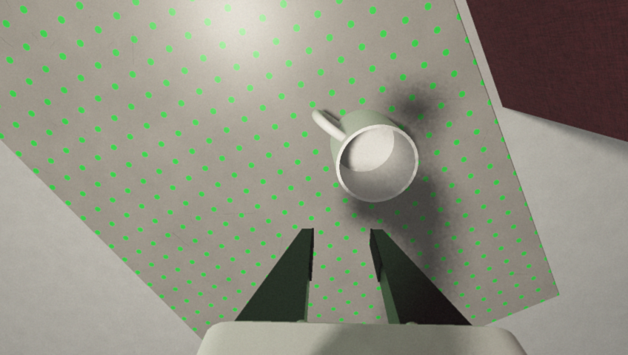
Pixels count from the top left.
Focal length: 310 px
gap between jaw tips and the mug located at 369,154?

about 213 mm

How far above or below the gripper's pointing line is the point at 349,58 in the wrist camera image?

97 mm up

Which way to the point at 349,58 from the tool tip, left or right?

right

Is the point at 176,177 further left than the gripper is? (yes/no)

yes

